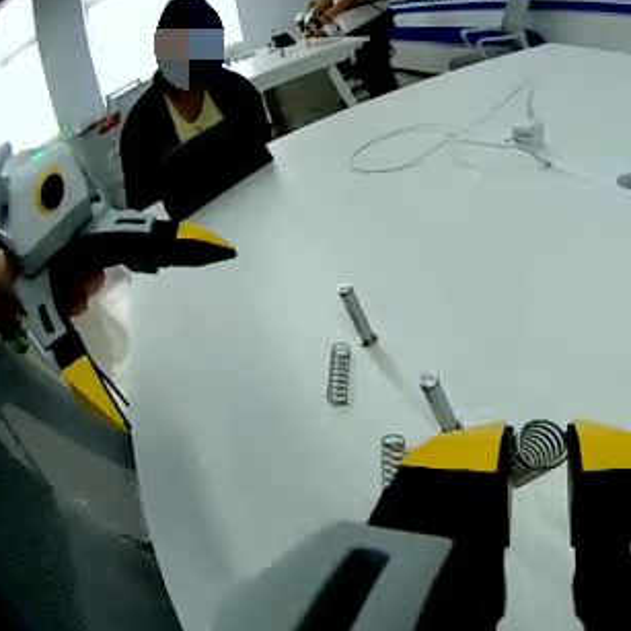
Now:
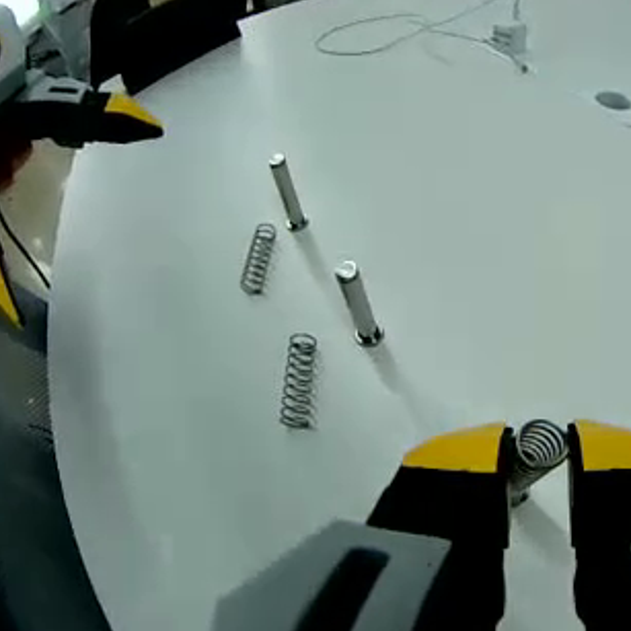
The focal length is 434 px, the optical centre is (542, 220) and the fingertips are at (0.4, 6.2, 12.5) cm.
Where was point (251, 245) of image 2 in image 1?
[330, 363]
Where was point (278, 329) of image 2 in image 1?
[368, 434]
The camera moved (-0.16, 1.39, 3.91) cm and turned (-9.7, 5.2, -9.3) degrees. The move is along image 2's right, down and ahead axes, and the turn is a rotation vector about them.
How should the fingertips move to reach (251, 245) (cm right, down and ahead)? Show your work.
Match in image 1: (330, 363)
Lens distortion: too large to triangulate
Depth by eye ≈ 24.9 cm
Right of the camera ≈ -19.9 cm
Down from the camera ≈ 1.7 cm
Offset = (right, down, depth) - fingertips = (-19.9, 1.7, 24.9) - (0.4, 6.2, 12.5) = (-20.3, -4.5, 12.4) cm
Between the fingers? no
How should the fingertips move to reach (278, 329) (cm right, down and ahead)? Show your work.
Match in image 1: (368, 434)
Lens distortion: too large to triangulate
Depth by eye ≈ 21.6 cm
Right of the camera ≈ -15.6 cm
Down from the camera ≈ 6.5 cm
Offset = (right, down, depth) - fingertips = (-15.6, 6.5, 21.6) - (0.4, 6.2, 12.5) = (-16.0, 0.3, 9.1) cm
Between the fingers? no
